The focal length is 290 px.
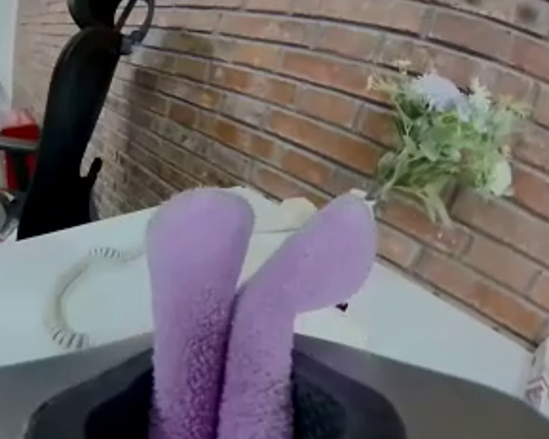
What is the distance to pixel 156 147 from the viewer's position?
0.766m

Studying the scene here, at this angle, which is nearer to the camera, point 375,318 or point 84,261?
point 84,261

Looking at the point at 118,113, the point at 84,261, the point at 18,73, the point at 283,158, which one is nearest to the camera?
the point at 84,261

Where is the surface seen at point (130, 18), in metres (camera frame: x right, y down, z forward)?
(-0.444, -0.645, 0.707)

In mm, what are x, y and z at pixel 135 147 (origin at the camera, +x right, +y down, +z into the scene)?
(-439, -227, 822)

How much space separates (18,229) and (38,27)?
1.656 meters

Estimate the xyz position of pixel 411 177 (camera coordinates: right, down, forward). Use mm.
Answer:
(174, -50, 354)

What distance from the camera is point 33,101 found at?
136.5cm

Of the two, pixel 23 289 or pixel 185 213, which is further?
pixel 23 289

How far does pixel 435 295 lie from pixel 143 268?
1.532ft

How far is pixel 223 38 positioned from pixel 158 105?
0.927ft

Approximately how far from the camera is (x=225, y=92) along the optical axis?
23.48 inches

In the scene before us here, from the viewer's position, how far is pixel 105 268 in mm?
295

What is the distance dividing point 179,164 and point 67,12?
109.7 centimetres

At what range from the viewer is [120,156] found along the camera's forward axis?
2.896ft

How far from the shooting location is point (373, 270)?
0.488m

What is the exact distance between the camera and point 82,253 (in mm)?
280

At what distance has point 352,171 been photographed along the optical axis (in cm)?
50.3

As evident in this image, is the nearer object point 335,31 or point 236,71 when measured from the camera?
point 335,31

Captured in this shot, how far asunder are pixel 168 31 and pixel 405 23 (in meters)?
0.588

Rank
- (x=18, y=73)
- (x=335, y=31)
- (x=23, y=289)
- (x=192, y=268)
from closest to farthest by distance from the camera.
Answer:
(x=192, y=268)
(x=23, y=289)
(x=335, y=31)
(x=18, y=73)

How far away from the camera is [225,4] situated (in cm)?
53.3

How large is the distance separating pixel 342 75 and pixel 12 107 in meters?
2.803
